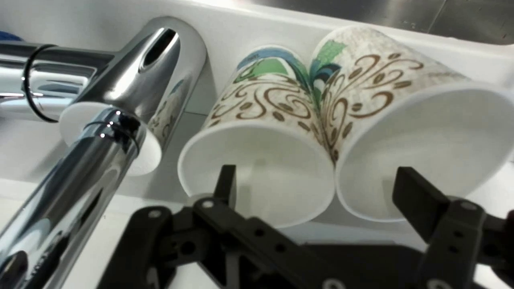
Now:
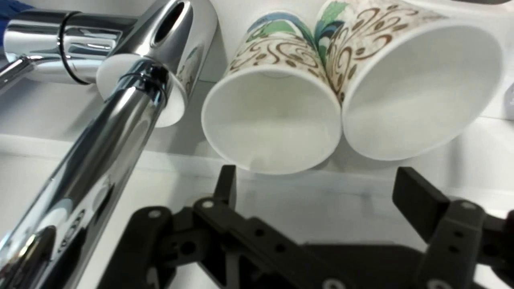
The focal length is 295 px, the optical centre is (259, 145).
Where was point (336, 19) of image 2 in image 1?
[332, 62]
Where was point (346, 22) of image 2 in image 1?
[343, 67]
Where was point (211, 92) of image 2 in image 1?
[188, 144]
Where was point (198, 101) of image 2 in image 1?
[184, 136]
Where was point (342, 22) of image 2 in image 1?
[338, 67]
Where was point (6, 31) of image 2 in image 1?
out of view
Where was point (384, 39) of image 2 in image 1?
[384, 97]
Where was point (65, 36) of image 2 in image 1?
[32, 71]
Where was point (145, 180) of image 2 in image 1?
[118, 226]
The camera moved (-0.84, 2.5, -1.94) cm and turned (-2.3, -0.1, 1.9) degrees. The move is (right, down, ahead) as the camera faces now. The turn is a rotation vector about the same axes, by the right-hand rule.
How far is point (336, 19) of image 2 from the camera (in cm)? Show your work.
Same point in image 1: (332, 62)
Lens distortion: small
Without the rotation = (332, 62) rotated by (2.3, 0.1, -1.9) degrees = (330, 47)
Disparity in y = 47 - 19 = 28 px
Pixels from centre = 47 - 145 = -98 px
Depth = (focal length * move down - pixels from centre * move ahead) / disparity = (295 * 2.5 - (-98) * (-1.94)) / 28 = (737.5 - 190.12) / 28 = 547.38 / 28 = 19.5 cm
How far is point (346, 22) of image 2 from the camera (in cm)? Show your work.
Same point in image 1: (343, 67)
Lens distortion: small
Without the rotation = (343, 67) rotated by (2.3, 0.1, -1.9) degrees = (342, 51)
Disparity in y = 51 - 22 = 29 px
Pixels from centre = 51 - 145 = -94 px
Depth = (focal length * move down - pixels from centre * move ahead) / disparity = (295 * 2.5 - (-94) * (-1.94)) / 29 = (737.5 - 182.36) / 29 = 555.14 / 29 = 19.1 cm
